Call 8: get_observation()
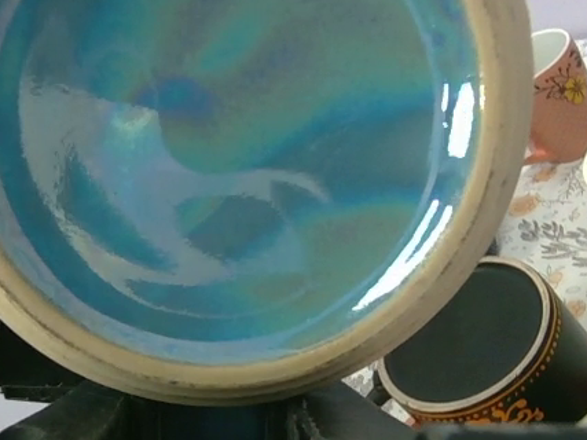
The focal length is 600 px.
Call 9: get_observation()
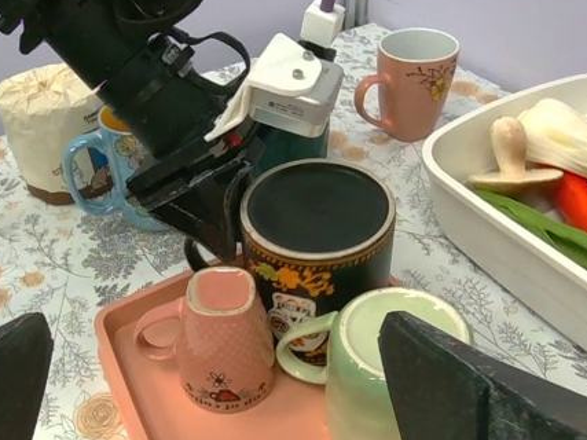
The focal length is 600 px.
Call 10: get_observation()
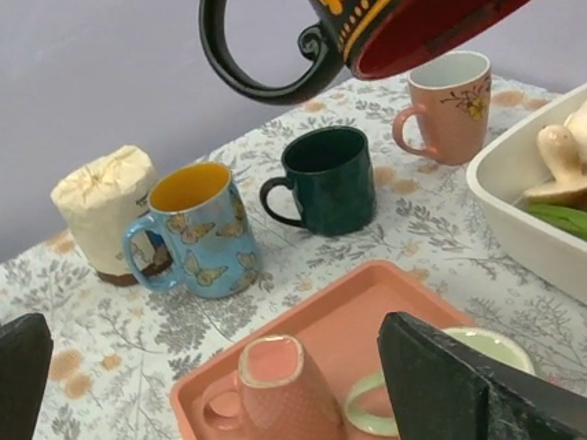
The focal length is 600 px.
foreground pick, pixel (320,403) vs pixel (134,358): pixel (320,403)
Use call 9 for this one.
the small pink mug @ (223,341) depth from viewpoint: 14.4 inches
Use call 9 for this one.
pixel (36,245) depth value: 22.2 inches
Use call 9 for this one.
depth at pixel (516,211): 20.4 inches
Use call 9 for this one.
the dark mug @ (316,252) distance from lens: 14.5 inches
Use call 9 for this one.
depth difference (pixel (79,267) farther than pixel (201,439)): 6.0 inches
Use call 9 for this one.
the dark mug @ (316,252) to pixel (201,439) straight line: 5.9 inches
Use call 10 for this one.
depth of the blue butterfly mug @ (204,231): 21.7 inches
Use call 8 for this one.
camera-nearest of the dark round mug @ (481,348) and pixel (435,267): pixel (435,267)
